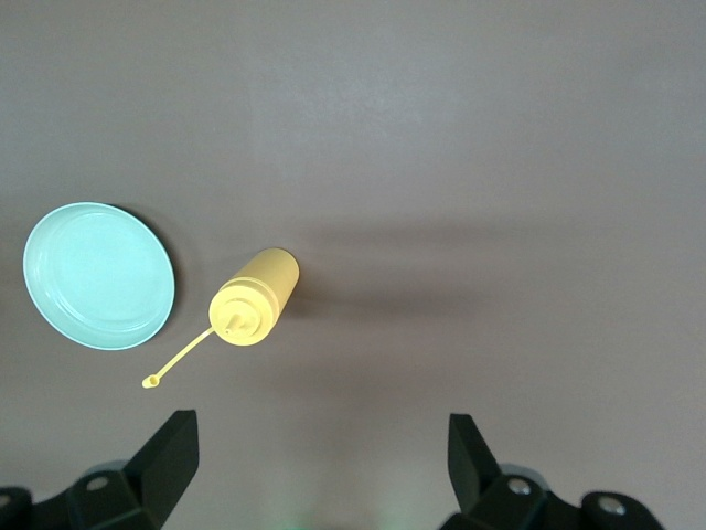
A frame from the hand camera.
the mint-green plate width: 20 centimetres
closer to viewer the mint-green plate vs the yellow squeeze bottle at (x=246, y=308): the yellow squeeze bottle
